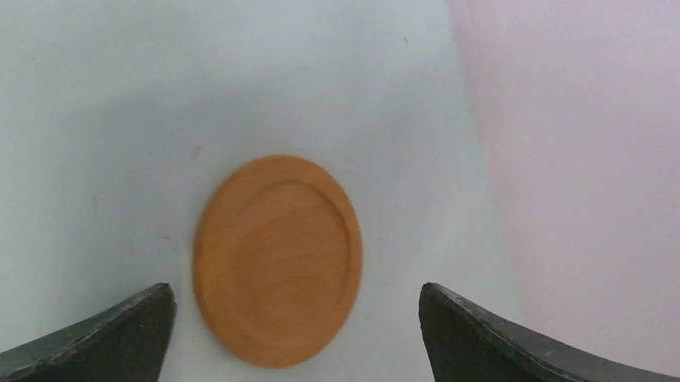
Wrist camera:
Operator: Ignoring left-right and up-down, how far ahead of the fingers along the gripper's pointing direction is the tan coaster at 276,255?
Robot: 3 centimeters
